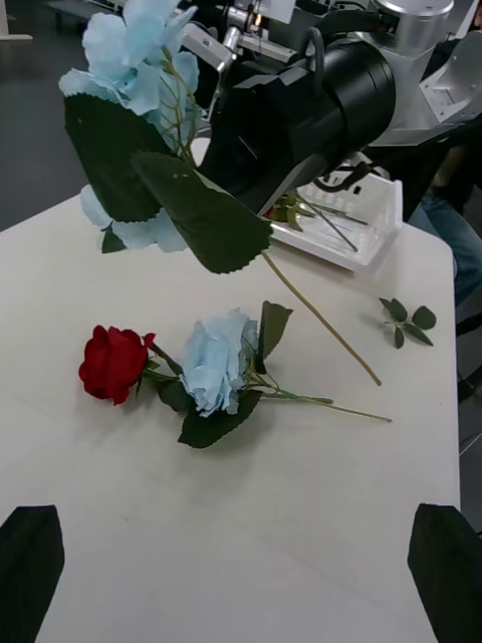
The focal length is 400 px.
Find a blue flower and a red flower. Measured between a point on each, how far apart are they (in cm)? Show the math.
Blue flower: at (216, 360), depth ≈ 40.7 cm
Red flower: at (109, 365), depth ≈ 40.4 cm
Offset in the image plane ≈ 10.9 cm
Depth offset = 40.7 − 40.4 = 0.3 cm
Distance = √(offset in the image plane² + depth offset²) = √(10.9² + 0.3²) = 10.9 cm
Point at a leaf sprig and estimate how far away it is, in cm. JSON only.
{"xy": [422, 317], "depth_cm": 70.8}
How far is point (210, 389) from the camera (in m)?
0.396
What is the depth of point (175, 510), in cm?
37.6
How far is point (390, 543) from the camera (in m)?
0.406
